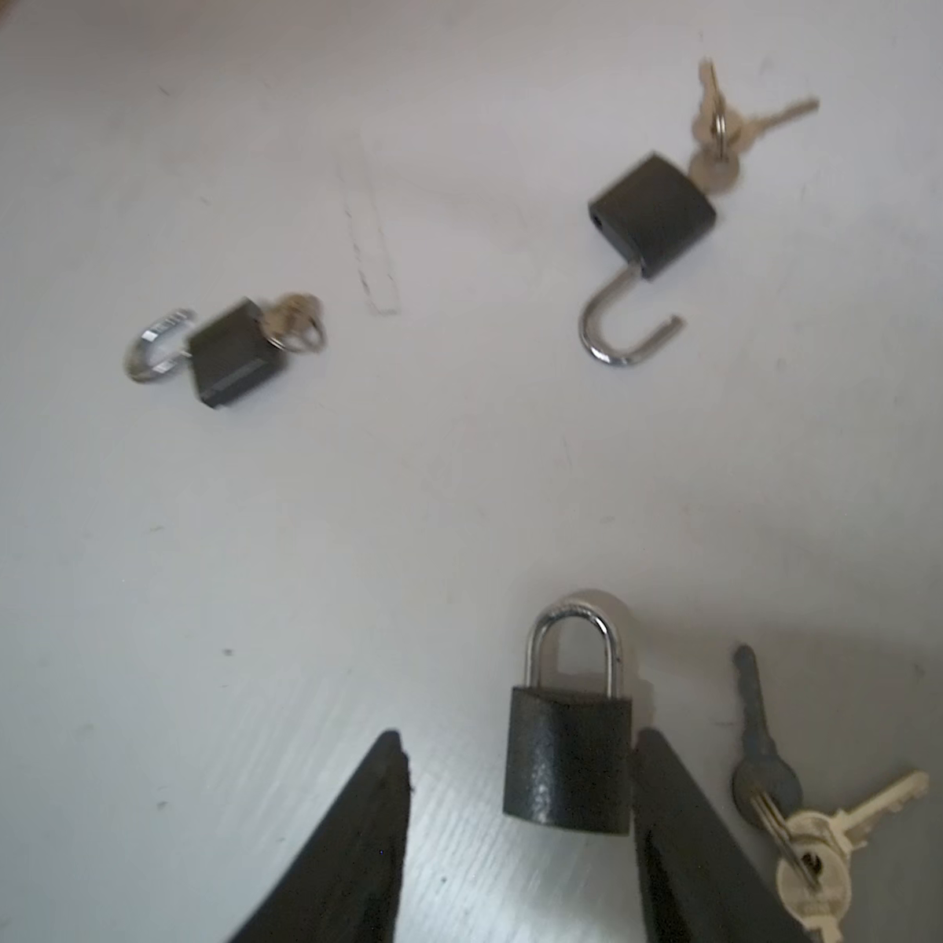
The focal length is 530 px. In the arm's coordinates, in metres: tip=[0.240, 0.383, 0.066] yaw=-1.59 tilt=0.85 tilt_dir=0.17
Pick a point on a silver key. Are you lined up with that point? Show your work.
Silver key: pixel (845, 830)
Where the gripper would land, going straight down: (551, 733)
Offset right in the image ~ 0.067 m
Offset up in the image ~ -0.019 m
Image right, in the arm's axes = (cos(yaw), sin(yaw)) = (cos(-1.59), sin(-1.59)) = (-0.019, -1.000)
Image up, in the arm's axes = (-sin(yaw), cos(yaw)) = (1.000, -0.019)
Move = offset right * image right + offset up * image up = 0.067 * (-0.019, -1.000) + (-0.019) * (1.000, -0.019) = (-0.020, -0.067) m
Target = tip + move = (0.240, 0.383) + (-0.020, -0.067) = (0.220, 0.316) m
Distance to move = sqrt((-0.020)**2 + (-0.067)**2) = 0.070 m
Lined up (within 0.02 m)? 0.070 >= 0.02, so no
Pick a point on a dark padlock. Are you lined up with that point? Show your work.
Dark padlock: pixel (651, 214)
Where the gripper would land, going straight down: (551, 733)
Offset right in the image ~ 0.036 m
Offset up in the image ~ 0.143 m
Image right, in the arm's axes = (cos(yaw), sin(yaw)) = (cos(-1.59), sin(-1.59)) = (-0.019, -1.000)
Image up, in the arm's axes = (-sin(yaw), cos(yaw)) = (1.000, -0.019)
Move = offset right * image right + offset up * image up = 0.036 * (-0.019, -1.000) + 0.143 * (1.000, -0.019) = (0.142, -0.039) m
Target = tip + move = (0.240, 0.383) + (0.142, -0.039) = (0.382, 0.344) m
Distance to move = sqrt(0.142**2 + (-0.039)**2) = 0.147 m
Lined up (within 0.02 m)? 0.147 >= 0.02, so no
